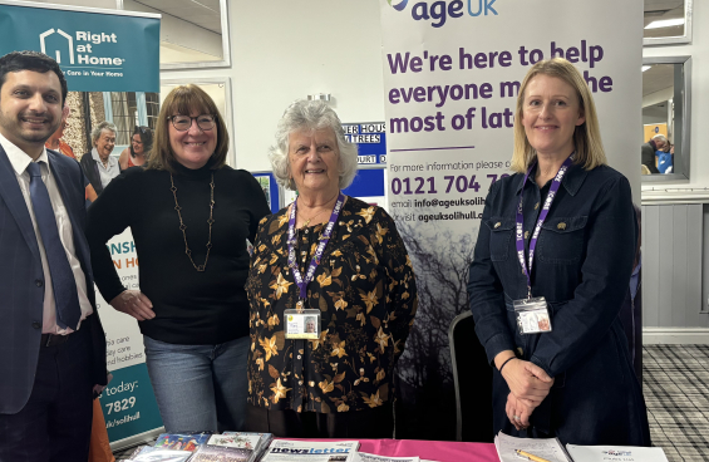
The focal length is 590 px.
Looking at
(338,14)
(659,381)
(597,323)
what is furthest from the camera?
(338,14)

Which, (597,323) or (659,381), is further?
(659,381)

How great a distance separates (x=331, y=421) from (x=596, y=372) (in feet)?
2.42

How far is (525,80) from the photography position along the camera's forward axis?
1.77m

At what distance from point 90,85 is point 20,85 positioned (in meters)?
1.35

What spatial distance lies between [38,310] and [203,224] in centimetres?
55

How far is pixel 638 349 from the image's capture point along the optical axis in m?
2.44

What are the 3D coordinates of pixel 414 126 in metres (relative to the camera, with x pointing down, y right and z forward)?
(-0.43, 0.25, 2.46)

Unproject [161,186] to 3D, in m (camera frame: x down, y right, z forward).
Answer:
(-0.15, -0.64, 1.96)

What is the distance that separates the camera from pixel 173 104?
75.2 inches

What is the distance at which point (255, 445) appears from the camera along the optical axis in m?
1.45

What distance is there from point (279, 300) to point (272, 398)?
0.27 metres

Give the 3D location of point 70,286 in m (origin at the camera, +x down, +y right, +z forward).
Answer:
(0.16, -0.79, 1.65)

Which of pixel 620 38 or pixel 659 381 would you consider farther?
pixel 659 381

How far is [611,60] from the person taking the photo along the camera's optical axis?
2.31 m

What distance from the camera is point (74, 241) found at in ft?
5.79

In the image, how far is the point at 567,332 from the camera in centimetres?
157

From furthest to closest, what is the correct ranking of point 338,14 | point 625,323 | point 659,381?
point 338,14
point 659,381
point 625,323

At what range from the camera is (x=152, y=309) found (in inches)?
76.3

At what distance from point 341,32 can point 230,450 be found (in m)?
4.04

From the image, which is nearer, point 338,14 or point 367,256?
point 367,256

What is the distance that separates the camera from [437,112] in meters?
2.44

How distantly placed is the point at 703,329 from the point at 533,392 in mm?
3892
